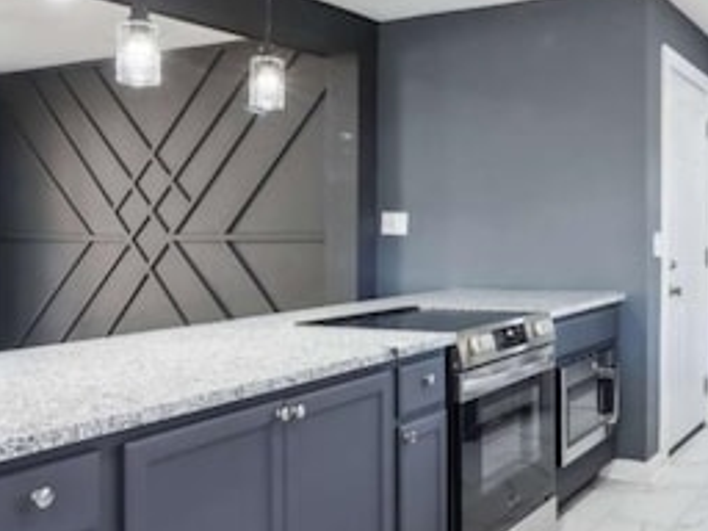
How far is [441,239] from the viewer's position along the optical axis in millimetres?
4436

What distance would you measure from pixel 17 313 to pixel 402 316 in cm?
441

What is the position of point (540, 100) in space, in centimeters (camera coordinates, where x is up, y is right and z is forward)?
(81, 93, 409)

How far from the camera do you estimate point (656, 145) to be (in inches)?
153

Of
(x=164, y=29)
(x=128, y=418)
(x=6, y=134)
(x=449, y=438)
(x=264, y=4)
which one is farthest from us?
(x=6, y=134)

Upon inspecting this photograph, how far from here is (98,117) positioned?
6179 millimetres

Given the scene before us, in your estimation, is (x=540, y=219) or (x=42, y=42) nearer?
(x=540, y=219)

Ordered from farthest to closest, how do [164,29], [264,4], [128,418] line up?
[164,29] > [264,4] > [128,418]

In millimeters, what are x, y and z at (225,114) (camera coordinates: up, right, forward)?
(946, -770, 5520)

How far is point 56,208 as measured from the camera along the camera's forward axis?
6.44 meters

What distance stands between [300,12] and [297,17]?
0.03 meters

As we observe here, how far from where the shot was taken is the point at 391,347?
7.80ft

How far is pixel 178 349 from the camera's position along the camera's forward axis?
2.43 m

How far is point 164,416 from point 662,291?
2.90 metres

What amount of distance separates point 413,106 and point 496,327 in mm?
2018

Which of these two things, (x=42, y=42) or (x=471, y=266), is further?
(x=42, y=42)

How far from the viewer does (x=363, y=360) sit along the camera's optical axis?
7.36 ft

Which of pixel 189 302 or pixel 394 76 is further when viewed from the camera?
pixel 189 302

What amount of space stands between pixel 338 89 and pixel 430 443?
254 centimetres

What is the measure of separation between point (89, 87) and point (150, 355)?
433 cm

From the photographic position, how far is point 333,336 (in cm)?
261

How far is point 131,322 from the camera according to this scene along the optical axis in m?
6.12

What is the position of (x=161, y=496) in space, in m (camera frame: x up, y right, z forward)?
(-0.45, -0.36, 1.72)
